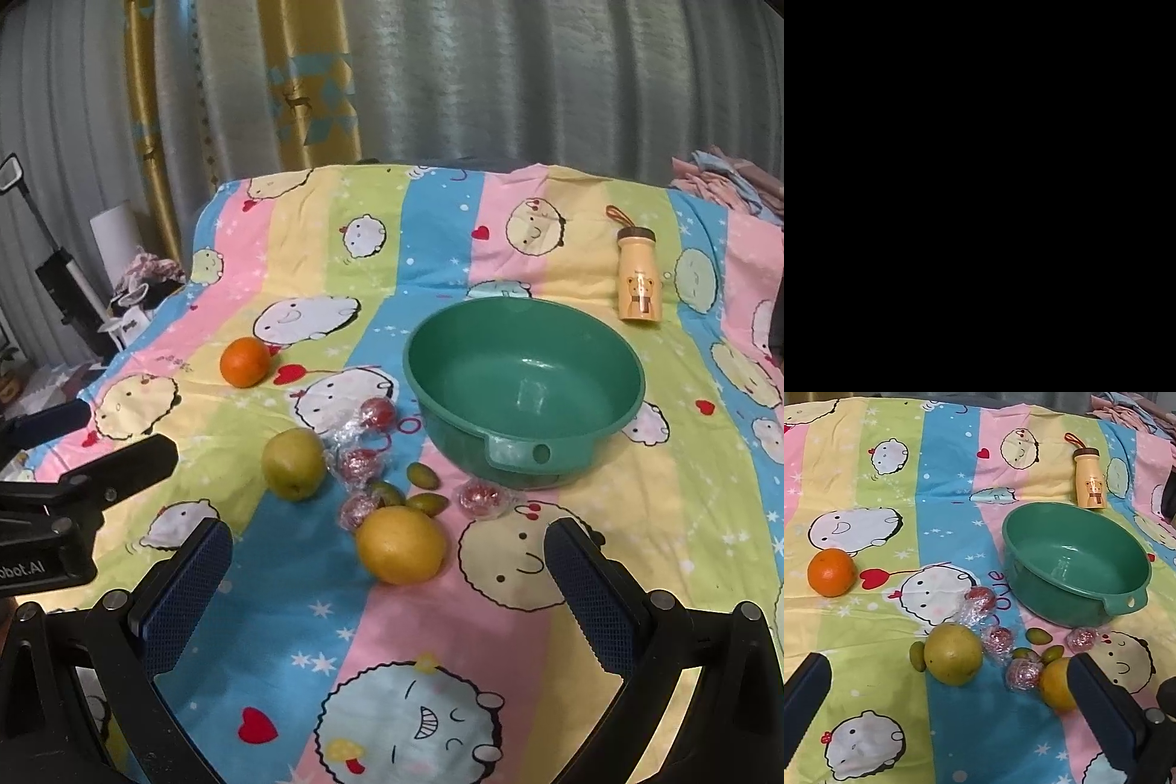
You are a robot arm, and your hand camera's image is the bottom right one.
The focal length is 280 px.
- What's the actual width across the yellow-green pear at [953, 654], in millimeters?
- Probably around 56 mm.
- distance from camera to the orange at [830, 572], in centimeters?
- Somewhere near 32.4 cm.
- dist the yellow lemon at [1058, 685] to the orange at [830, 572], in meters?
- Around 0.281 m, point to point.
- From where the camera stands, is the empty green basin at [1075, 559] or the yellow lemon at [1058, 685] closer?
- The yellow lemon sits closer.
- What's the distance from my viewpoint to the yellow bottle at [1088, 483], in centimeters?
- It's 54.3 cm away.
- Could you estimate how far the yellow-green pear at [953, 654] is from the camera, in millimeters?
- 241 mm, roughly.
